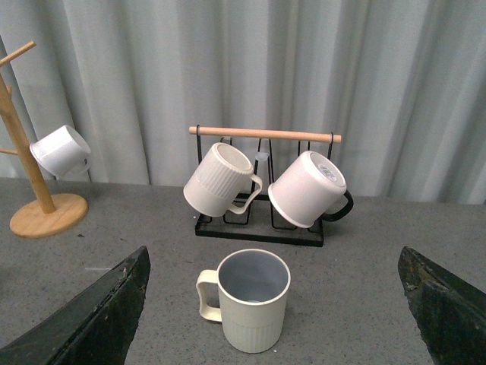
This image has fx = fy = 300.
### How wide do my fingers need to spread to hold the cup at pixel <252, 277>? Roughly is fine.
about 11 cm

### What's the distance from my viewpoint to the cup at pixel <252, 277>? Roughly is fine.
about 40 cm

